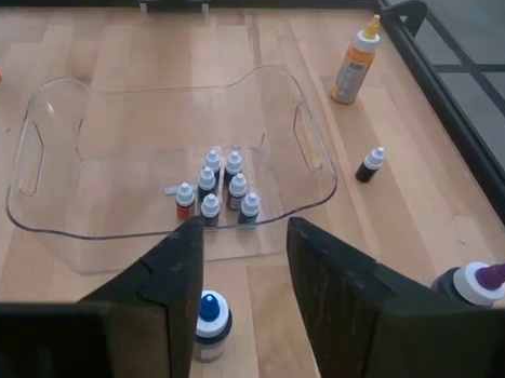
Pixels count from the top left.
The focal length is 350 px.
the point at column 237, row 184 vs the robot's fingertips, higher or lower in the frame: Higher
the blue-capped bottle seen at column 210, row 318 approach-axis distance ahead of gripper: 0.090m
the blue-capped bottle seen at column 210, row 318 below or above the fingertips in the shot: Below
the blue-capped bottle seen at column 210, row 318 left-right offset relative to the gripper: Left: 0.011m
